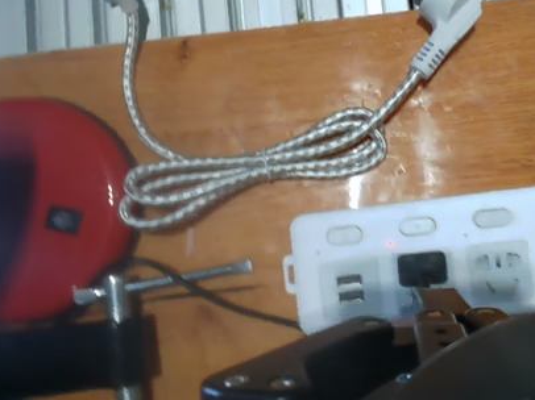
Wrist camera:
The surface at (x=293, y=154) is 1.8 cm above the table.
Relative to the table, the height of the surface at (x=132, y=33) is 1.6 cm.
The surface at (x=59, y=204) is 2.7 cm above the table.
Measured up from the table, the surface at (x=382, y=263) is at 2.9 cm.
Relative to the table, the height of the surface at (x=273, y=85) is 0.0 cm.
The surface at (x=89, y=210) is 2.6 cm above the table.
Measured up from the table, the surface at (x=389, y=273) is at 2.8 cm.
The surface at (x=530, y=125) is 0.0 cm above the table.
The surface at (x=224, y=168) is 1.5 cm above the table.
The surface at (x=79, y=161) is 2.6 cm above the table.
